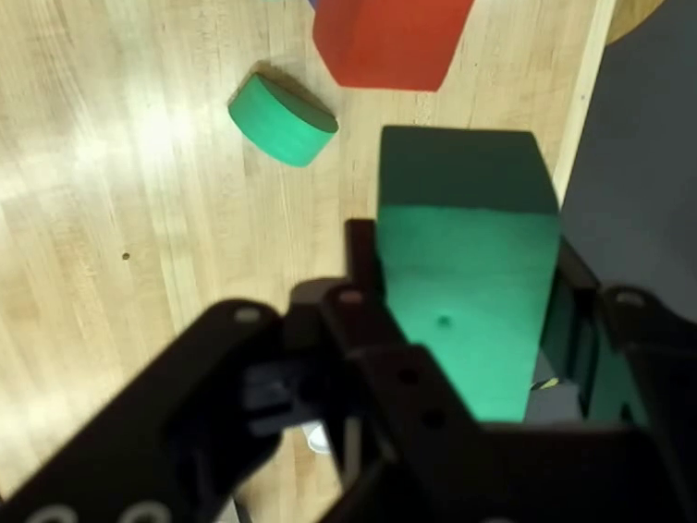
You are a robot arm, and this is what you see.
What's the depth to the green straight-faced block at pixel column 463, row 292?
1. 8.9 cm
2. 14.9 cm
2

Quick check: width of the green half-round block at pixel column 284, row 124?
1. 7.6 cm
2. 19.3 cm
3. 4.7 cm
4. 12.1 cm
3

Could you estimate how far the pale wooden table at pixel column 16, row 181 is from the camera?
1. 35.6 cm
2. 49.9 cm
2

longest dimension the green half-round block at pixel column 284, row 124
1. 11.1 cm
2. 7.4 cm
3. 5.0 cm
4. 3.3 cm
2

